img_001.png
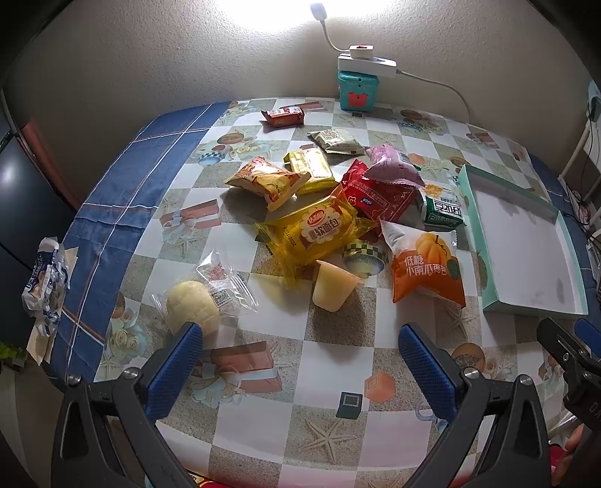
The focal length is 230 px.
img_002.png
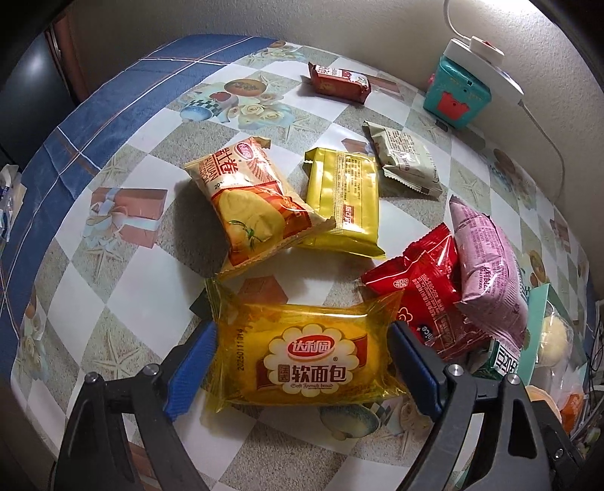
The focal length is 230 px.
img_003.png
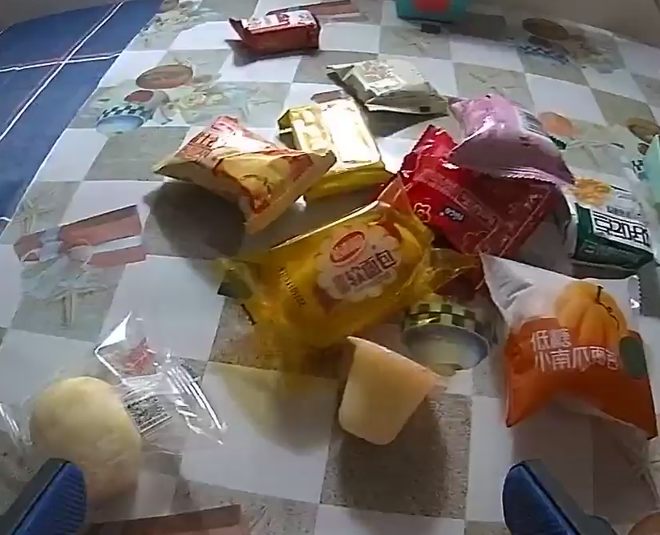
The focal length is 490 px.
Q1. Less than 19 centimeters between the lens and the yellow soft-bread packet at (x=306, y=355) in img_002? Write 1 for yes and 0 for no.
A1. 1

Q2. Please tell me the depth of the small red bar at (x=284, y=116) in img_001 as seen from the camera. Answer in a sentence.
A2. The depth is 35.8 centimeters.

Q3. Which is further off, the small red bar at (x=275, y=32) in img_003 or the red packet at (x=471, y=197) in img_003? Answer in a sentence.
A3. The small red bar lies farther out.

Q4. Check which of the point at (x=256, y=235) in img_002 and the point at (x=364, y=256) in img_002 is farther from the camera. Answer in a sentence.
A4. The point at (x=364, y=256) in img_002 is the farther one.

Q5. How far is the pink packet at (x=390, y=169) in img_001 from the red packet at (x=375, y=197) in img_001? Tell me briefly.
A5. Best guess: 3.7 centimeters.

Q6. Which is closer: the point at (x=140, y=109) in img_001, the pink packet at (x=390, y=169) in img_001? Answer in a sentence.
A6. It's the pink packet at (x=390, y=169) in img_001.

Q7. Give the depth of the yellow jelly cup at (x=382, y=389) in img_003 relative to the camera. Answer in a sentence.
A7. The yellow jelly cup at (x=382, y=389) in img_003 sits about 19.4 centimeters away.

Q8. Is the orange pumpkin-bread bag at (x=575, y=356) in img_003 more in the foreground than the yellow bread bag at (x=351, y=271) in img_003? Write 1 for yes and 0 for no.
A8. 1

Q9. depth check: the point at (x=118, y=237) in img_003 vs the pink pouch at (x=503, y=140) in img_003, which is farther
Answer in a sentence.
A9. The point at (x=118, y=237) in img_003 lies farther out.

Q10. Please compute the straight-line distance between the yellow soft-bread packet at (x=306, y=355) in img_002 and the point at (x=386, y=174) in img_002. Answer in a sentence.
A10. They're about 14.1 centimeters apart.

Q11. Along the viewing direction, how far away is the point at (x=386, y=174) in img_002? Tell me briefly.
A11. Maybe 16.1 centimeters.

